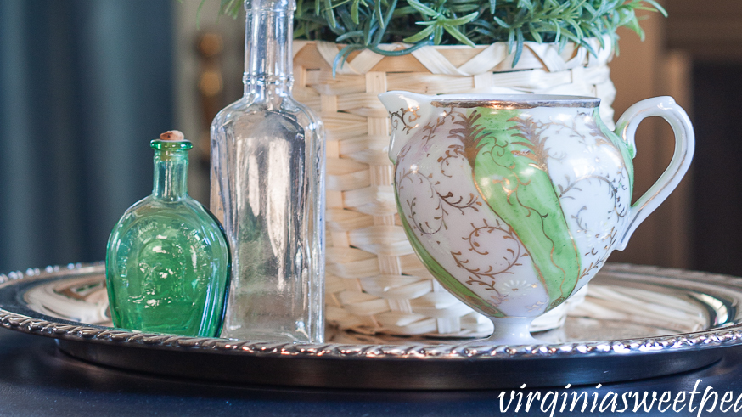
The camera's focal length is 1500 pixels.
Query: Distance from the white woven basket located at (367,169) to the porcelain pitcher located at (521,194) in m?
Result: 0.104 metres
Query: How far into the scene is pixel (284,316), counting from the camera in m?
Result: 0.631 metres
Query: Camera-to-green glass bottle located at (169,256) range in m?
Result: 0.608 metres
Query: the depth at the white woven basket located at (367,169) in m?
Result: 0.670 metres
